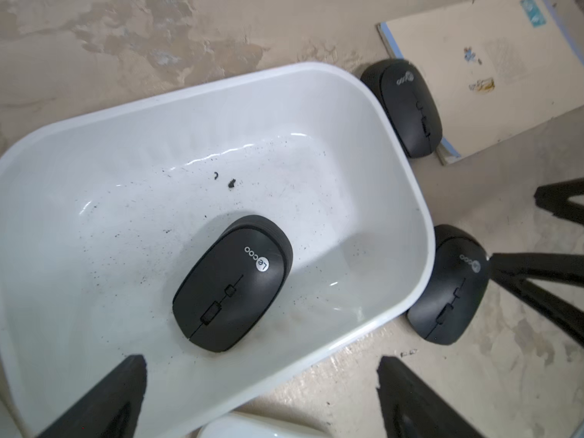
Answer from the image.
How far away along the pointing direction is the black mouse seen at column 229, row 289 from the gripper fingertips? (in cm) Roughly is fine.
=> approximately 7 cm
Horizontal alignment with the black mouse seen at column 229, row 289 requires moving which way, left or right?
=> left
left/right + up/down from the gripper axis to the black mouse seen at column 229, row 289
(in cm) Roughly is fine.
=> 2 cm left / 3 cm down
